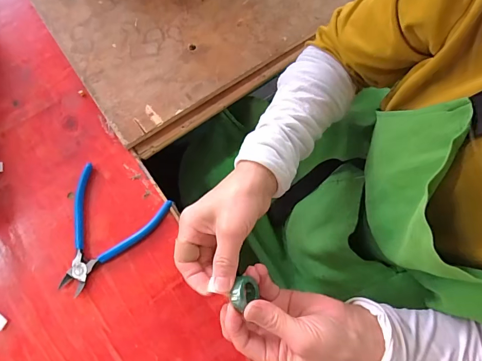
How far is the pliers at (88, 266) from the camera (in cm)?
42.3
